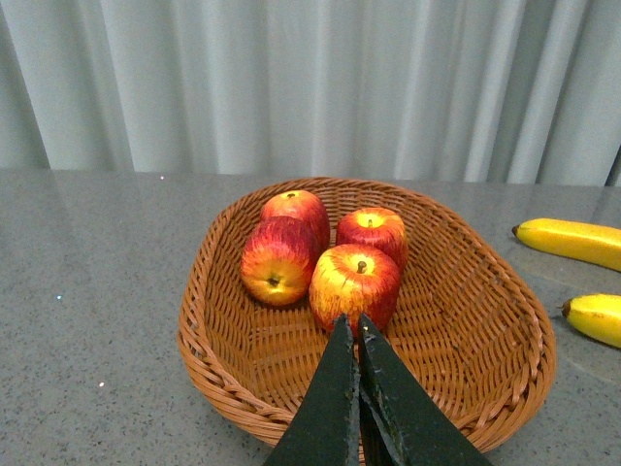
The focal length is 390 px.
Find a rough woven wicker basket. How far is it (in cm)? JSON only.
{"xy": [514, 331], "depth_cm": 25.2}
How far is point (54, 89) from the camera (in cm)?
61.1
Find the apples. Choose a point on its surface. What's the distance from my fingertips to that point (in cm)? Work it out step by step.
Where the fingertips would meet: pixel (344, 320), depth ≈ 10.2 cm
Apples: pixel (356, 282), depth ≈ 27.2 cm
Forward = object depth - fingertip depth = 27.2 - 10.2 = 17.0 cm
Right of the fingertips ≈ 2.4 cm
Down from the fingertips ≈ 0.9 cm
Total distance = √(forward² + right² + down²) = √(17.0² + 2.4² + 0.9²) = 17.2 cm
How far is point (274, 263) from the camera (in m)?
0.307
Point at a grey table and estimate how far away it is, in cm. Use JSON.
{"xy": [98, 292], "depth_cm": 36.9}
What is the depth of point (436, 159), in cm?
67.3
